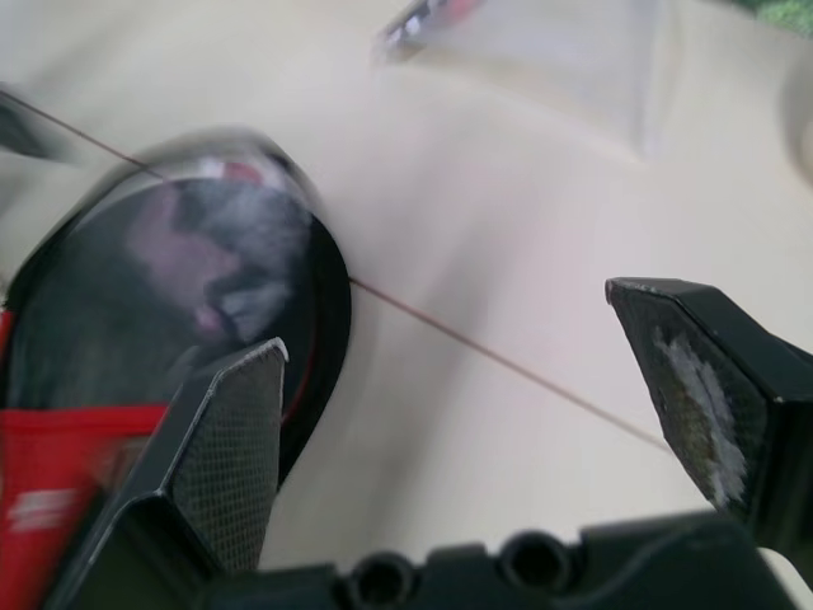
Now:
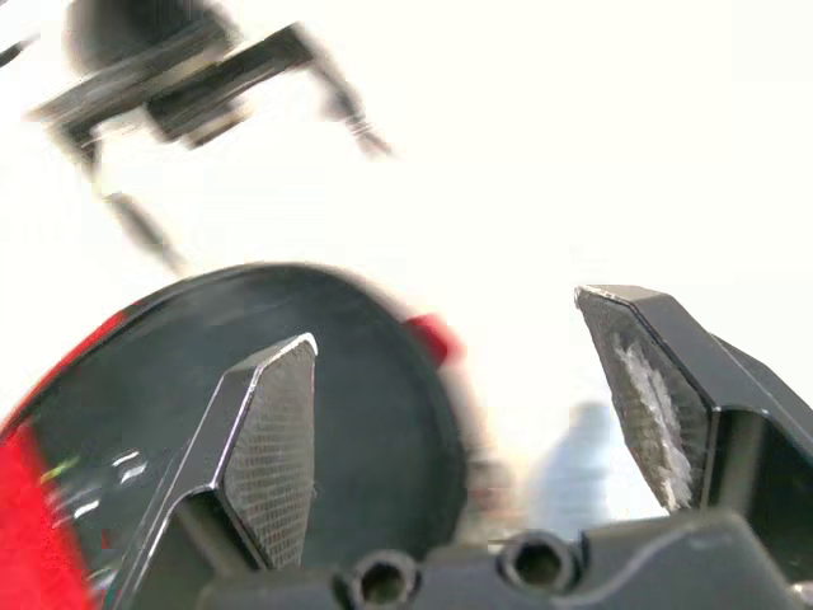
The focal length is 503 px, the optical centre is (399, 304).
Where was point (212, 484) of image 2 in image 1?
on the gripper
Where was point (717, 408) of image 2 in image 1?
on the gripper
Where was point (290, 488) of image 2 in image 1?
on the gripper
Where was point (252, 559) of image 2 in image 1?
on the gripper
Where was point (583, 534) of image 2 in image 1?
on the gripper
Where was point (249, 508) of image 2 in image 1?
on the gripper
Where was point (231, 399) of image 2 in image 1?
on the gripper
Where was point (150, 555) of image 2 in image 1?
on the gripper
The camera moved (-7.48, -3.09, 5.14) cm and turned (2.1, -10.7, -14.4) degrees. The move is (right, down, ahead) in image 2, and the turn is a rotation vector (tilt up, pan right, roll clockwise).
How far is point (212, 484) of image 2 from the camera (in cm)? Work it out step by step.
Same point in image 1: it moves with the camera, so can't triangulate
Depth ≈ 6.1 cm
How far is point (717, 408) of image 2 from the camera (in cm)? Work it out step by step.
Same point in image 1: it moves with the camera, so can't triangulate
Depth ≈ 5.9 cm
